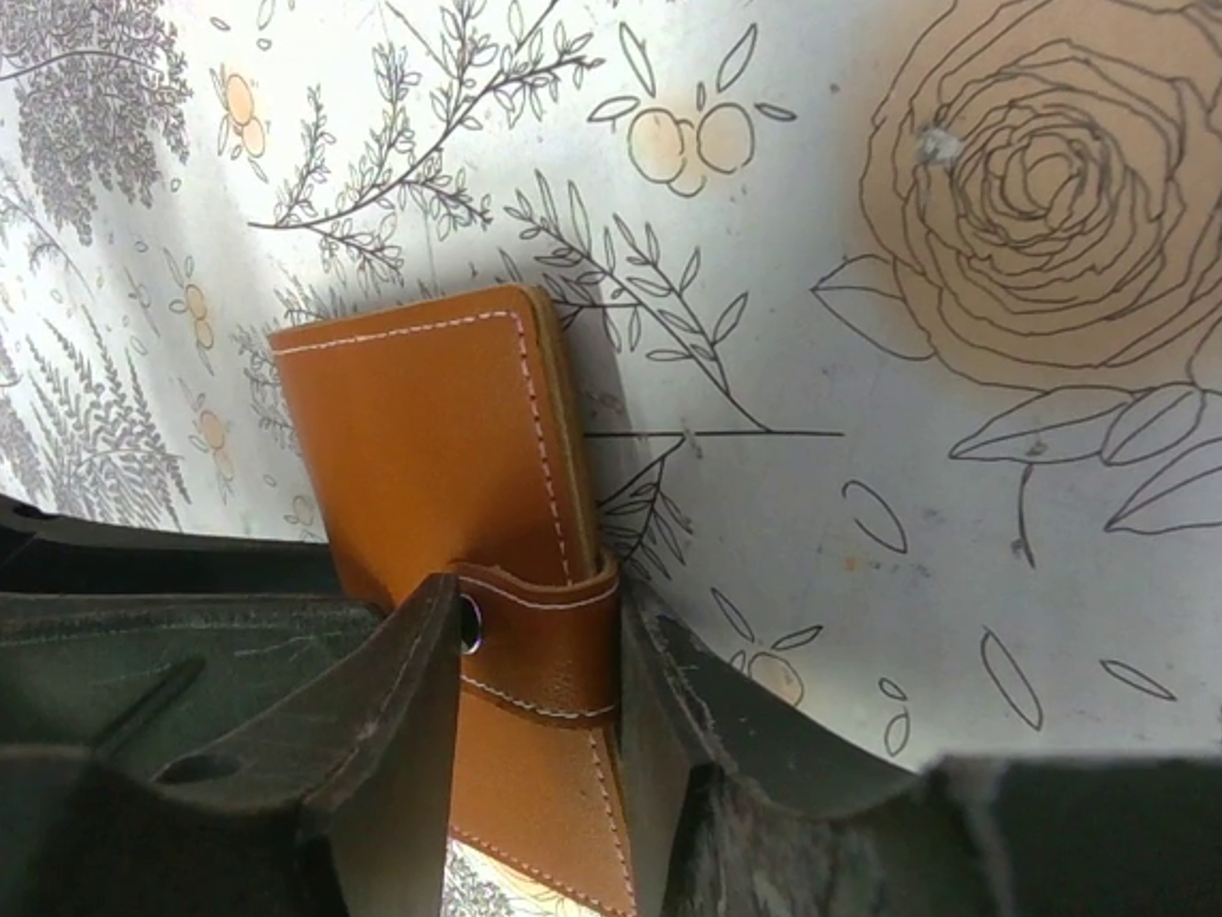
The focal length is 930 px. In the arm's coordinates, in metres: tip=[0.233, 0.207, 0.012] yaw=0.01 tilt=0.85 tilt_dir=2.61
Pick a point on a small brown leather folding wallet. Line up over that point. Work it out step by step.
Small brown leather folding wallet: pixel (428, 387)
Where the gripper would land: (542, 596)
Offset right in the image ~ -0.025 m
Offset up in the image ~ 0.029 m
Image right, in the arm's axes = (cos(yaw), sin(yaw)) = (cos(0.01), sin(0.01)) = (1.000, 0.010)
Image up, in the arm's axes = (-sin(yaw), cos(yaw)) = (-0.010, 1.000)
Move = offset right * image right + offset up * image up = -0.025 * (1.000, 0.010) + 0.029 * (-0.010, 1.000) = (-0.025, 0.029) m
Target = tip + move = (0.233, 0.207) + (-0.025, 0.029) = (0.208, 0.236) m
Length of the move = sqrt((-0.025)**2 + 0.029**2) = 0.038 m
Lined up already (within 0.02 m)? 0.038 >= 0.02, so no
